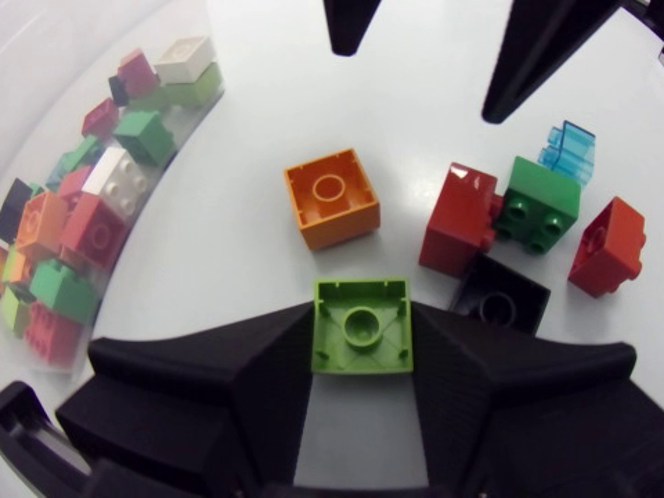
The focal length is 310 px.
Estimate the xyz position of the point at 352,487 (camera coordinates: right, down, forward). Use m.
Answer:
(0.005, 0.089, 0.092)

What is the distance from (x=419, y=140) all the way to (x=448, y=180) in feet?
0.201

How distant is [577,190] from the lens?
9.5cm

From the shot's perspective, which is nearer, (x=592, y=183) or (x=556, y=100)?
(x=592, y=183)

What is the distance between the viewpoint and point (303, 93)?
18.8cm

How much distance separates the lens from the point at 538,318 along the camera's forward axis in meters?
0.088

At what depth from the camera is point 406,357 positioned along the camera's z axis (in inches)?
3.85

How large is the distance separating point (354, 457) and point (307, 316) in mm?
59

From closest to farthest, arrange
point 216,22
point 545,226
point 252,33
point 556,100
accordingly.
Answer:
point 545,226 < point 556,100 < point 252,33 < point 216,22

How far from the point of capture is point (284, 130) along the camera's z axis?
6.83 inches

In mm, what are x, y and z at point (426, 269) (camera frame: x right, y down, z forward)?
(39, 9, 125)

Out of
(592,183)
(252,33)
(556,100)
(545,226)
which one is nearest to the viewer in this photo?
(545,226)

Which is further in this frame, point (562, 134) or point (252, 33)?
point (252, 33)

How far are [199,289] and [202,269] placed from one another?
1.0 centimetres

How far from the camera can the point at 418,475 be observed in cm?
9.0

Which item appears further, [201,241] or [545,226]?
[201,241]

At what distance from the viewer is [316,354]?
0.099m

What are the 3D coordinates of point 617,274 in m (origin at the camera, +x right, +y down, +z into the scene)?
(0.111, 0.013, 0.085)

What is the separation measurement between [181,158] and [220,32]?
19.9 cm

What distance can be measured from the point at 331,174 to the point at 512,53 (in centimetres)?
8.9

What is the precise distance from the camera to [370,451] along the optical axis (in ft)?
0.320

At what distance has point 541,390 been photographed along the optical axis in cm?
3.5

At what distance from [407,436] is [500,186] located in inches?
4.77
